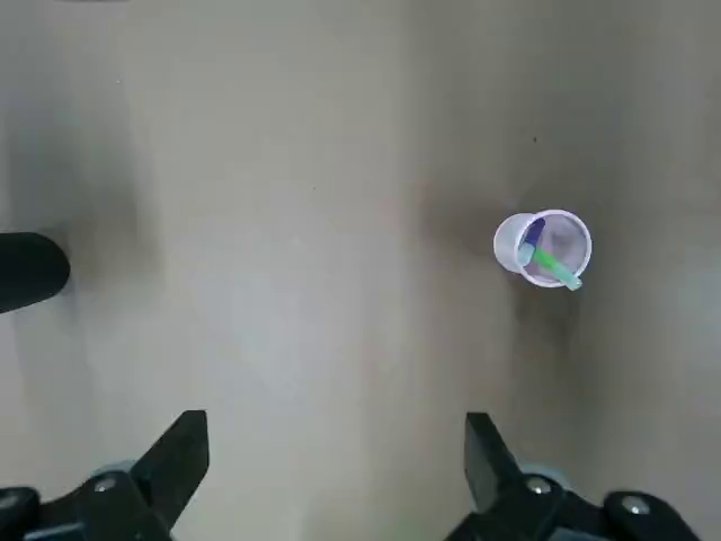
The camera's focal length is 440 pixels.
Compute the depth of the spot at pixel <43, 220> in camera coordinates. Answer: It's roughly 0.593 m from the lens.
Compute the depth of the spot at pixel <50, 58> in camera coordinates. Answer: It's roughly 0.562 m from the lens.
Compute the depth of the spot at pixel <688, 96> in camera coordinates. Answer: It's roughly 0.572 m from the lens.
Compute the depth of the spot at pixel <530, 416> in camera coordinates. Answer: It's roughly 0.638 m from the lens.
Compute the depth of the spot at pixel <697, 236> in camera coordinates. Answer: It's roughly 0.600 m from the lens.
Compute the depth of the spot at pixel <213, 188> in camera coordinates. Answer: It's roughly 0.588 m from the lens.
